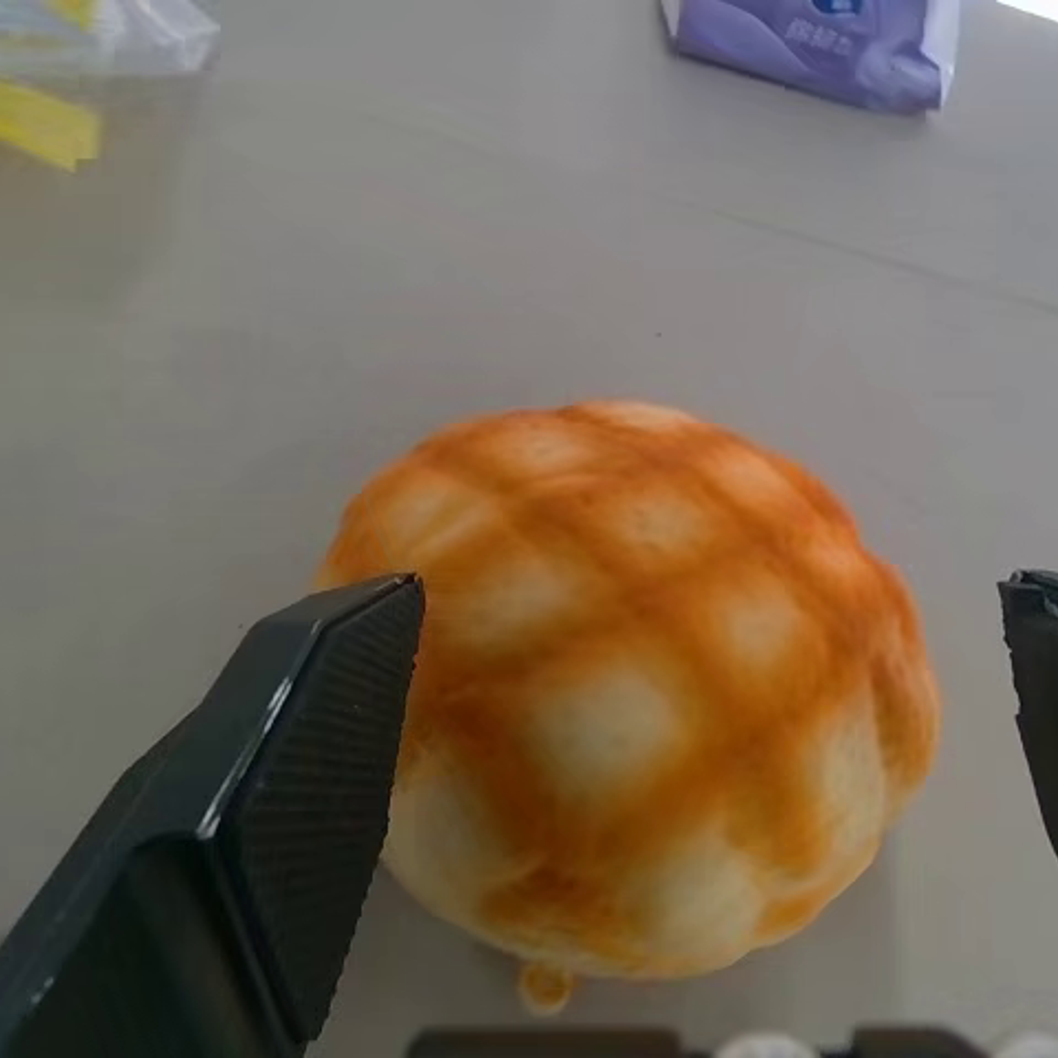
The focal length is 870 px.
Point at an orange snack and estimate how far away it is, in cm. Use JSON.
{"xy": [631, 684], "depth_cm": 10.0}
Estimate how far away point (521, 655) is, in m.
0.102
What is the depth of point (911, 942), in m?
0.125
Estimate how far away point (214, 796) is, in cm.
6.0
